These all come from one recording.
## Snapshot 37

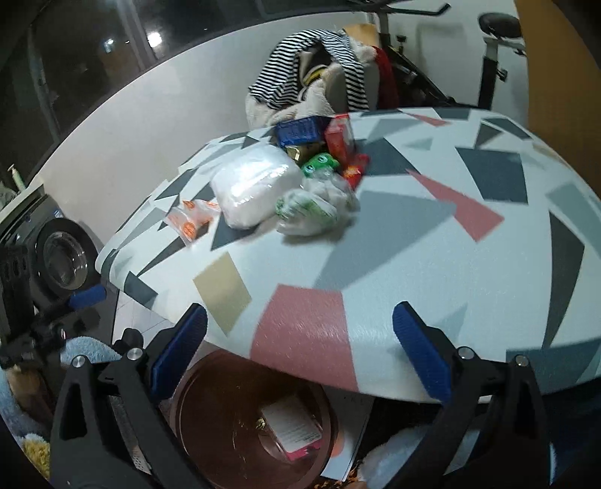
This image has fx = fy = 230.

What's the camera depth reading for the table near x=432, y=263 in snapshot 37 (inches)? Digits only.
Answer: 6.2
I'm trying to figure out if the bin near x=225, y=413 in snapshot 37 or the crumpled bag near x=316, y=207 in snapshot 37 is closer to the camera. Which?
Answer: crumpled bag
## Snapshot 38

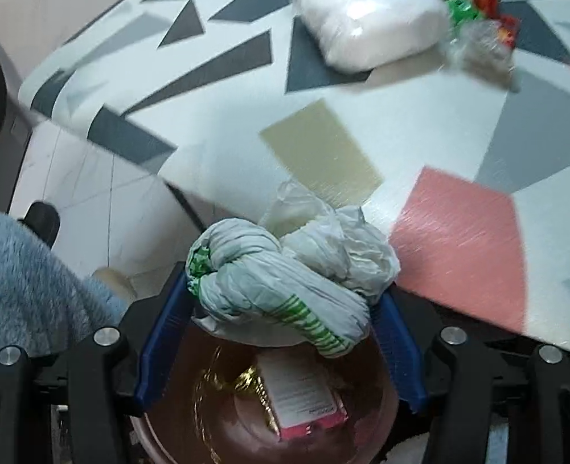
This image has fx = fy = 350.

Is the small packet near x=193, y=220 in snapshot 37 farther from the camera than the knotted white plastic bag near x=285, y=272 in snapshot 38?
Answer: yes
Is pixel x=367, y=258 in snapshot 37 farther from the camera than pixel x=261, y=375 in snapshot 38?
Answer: no
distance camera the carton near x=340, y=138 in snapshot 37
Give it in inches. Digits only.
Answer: 10.9
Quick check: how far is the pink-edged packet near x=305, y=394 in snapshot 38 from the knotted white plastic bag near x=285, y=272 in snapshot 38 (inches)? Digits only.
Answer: 17.5
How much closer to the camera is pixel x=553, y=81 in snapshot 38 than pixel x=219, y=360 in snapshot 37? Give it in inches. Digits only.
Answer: 5.2
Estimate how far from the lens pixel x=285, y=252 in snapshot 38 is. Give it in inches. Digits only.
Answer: 4.0
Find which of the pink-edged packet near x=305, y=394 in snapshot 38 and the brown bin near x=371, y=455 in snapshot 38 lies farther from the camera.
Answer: pink-edged packet
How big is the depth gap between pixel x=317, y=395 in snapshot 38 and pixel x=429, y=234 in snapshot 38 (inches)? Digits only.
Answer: 12.0
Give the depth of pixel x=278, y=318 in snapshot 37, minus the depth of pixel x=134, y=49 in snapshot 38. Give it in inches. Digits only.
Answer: -6.2
